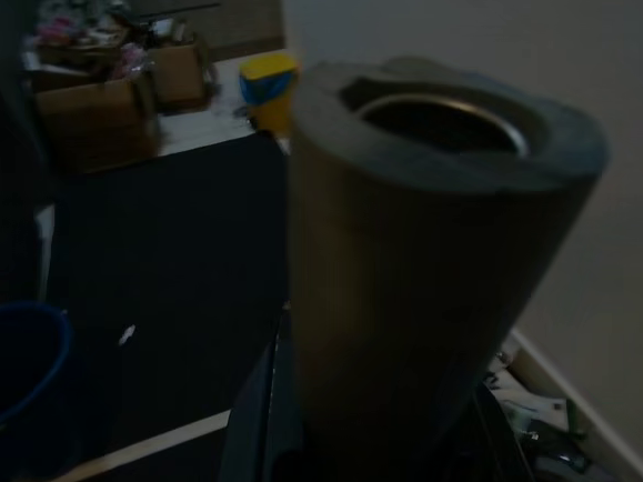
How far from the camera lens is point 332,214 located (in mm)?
52

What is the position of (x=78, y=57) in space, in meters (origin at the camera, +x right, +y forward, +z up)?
(-0.593, 1.100, 0.448)

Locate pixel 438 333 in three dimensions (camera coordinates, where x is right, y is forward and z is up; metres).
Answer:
(0.015, 0.057, -0.012)

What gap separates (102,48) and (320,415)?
1.285 metres

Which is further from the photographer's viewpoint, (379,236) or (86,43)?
(86,43)

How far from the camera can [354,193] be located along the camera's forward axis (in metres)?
0.049

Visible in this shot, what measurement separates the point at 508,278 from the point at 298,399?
3.6 cm

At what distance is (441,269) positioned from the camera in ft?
0.167

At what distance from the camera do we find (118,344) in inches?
31.99

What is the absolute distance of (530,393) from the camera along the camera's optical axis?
61.7 centimetres

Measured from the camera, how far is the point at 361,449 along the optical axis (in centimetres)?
6.4

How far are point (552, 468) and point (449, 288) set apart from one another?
2.062 feet

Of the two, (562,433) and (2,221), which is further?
(2,221)

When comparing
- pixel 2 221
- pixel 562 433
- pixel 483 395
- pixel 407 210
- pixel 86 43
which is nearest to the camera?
pixel 407 210

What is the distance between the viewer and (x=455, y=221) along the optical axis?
4.8 centimetres

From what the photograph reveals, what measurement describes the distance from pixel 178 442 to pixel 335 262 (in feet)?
2.498

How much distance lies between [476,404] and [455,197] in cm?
4.2

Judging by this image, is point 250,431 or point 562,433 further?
point 562,433

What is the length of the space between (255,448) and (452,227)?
0.137 ft

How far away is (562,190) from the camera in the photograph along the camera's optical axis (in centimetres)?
4.8

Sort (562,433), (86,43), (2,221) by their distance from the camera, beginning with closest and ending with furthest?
(562,433)
(2,221)
(86,43)

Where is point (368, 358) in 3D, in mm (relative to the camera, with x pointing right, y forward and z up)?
(6, 60, -16)

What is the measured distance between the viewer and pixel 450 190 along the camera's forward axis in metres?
0.046
